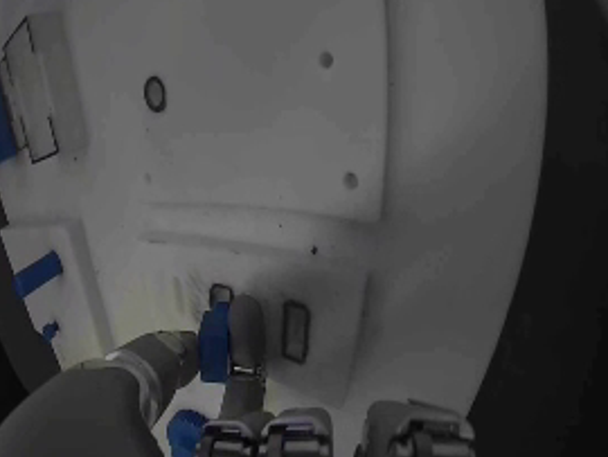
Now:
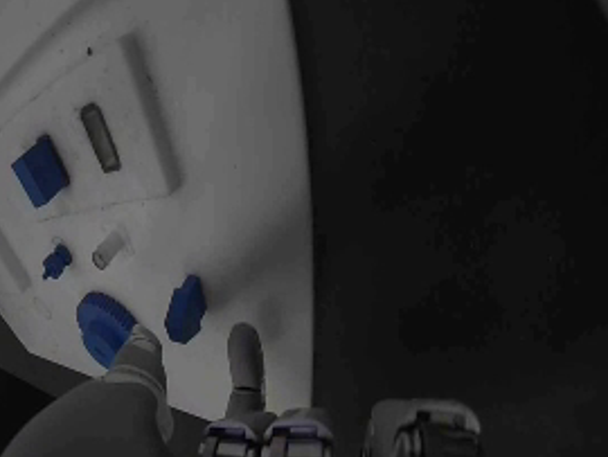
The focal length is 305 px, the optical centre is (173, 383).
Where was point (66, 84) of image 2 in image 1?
[279, 269]
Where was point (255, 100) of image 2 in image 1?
[436, 384]
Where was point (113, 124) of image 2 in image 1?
[313, 335]
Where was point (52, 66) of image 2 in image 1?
[259, 229]
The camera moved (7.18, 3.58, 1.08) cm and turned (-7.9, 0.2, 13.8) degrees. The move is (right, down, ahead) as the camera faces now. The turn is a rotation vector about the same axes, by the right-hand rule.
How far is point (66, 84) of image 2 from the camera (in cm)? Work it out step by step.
Same point in image 1: (279, 269)
Lens distortion: too large to triangulate
Estimated depth ≈ 9.4 cm
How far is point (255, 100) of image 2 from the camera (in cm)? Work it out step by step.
Same point in image 1: (436, 384)
Lens distortion: too large to triangulate
Estimated depth ≈ 7.9 cm
